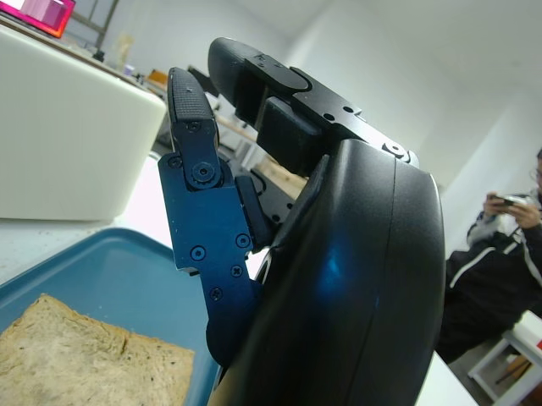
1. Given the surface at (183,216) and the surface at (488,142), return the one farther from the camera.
surface at (488,142)
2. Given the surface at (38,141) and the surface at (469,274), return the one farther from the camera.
surface at (469,274)
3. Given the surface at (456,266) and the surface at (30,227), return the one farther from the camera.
surface at (456,266)
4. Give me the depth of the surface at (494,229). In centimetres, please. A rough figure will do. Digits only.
107
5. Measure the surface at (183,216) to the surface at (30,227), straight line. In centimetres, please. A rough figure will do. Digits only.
27
